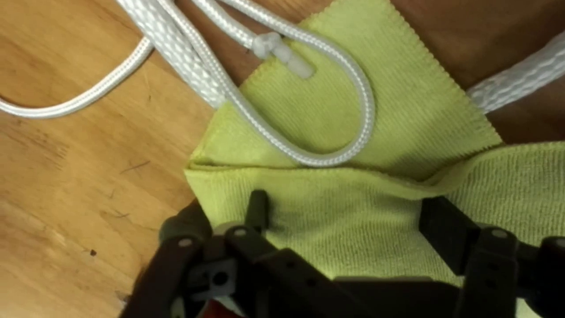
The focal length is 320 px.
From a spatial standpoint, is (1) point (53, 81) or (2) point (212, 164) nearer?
(2) point (212, 164)

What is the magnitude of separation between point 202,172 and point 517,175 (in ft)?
0.467

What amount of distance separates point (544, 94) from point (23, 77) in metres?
0.278

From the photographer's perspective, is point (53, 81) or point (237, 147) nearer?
point (237, 147)

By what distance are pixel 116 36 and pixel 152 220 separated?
0.115 meters

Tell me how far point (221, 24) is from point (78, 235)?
18.8 cm

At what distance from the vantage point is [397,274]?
0.162m

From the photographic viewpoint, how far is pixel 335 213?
157 mm

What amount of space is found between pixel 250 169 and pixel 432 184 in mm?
84

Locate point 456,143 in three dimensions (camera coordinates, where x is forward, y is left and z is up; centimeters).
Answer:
(14.2, -7.6, 0.7)

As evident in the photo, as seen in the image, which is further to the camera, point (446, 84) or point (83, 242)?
point (83, 242)

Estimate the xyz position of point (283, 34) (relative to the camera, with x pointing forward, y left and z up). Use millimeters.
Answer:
(148, 0, 58)

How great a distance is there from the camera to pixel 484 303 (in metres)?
0.075

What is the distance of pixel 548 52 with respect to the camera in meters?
0.130

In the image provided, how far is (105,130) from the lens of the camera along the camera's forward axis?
0.198 metres

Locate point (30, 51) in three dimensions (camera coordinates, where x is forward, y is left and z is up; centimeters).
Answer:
(18.8, 14.7, 6.3)

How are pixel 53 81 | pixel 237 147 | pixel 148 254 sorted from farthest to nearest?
pixel 148 254 → pixel 53 81 → pixel 237 147

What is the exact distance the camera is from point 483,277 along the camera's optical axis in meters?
0.088

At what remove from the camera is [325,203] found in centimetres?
15.6

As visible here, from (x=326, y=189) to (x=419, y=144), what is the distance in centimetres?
4.6

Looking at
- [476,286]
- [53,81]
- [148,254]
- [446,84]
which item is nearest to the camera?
[476,286]

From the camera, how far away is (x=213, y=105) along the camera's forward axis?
0.528 ft

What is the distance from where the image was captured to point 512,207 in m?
0.144
